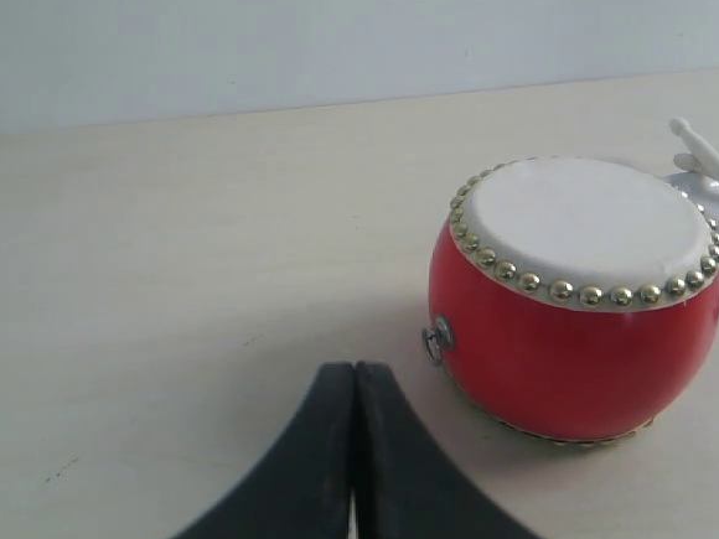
[request] The point at (x=718, y=213) is how far from the camera?
[reply] 0.472 meters.
[request] What depth does the camera see the point at (x=596, y=150) at?
[reply] 0.565 meters.
[request] How far would I have to move to get from the point at (x=465, y=359) to the point at (x=68, y=324) in a straight line?
[reply] 0.265 meters.
